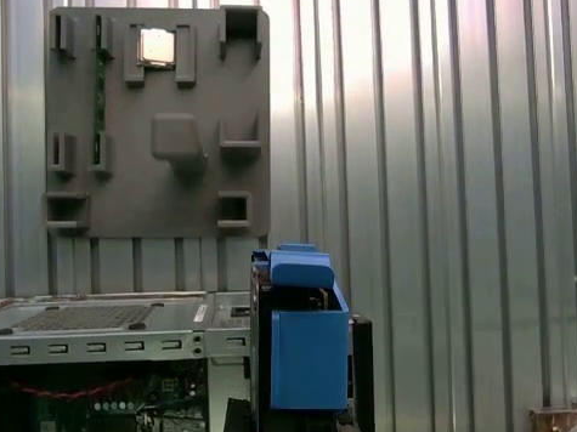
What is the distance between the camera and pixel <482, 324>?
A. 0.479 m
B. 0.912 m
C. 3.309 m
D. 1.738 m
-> A
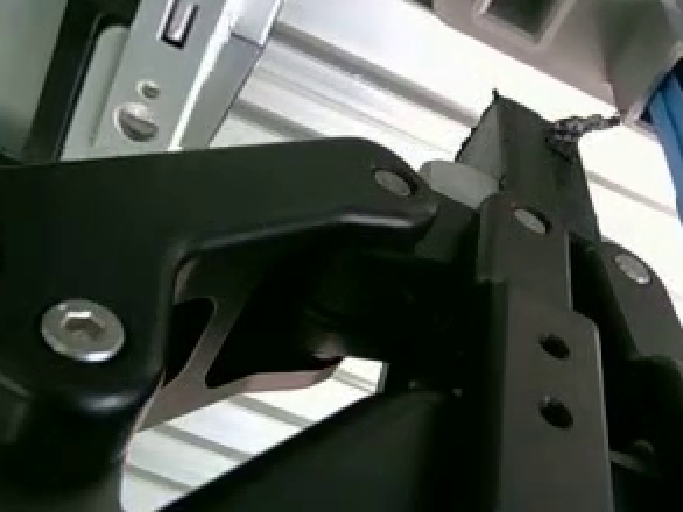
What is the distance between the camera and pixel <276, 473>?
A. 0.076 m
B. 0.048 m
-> A
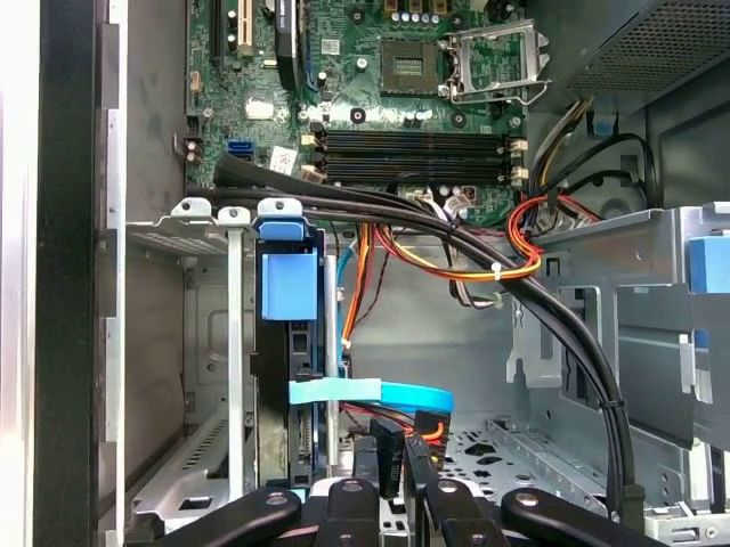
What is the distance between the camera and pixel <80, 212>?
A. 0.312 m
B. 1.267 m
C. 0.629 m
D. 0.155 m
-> D
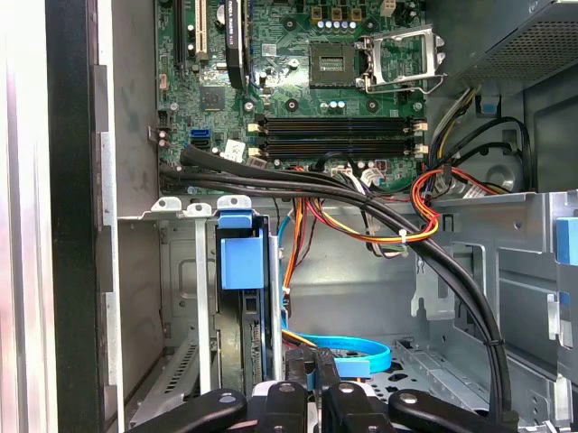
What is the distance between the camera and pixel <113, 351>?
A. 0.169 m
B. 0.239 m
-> A
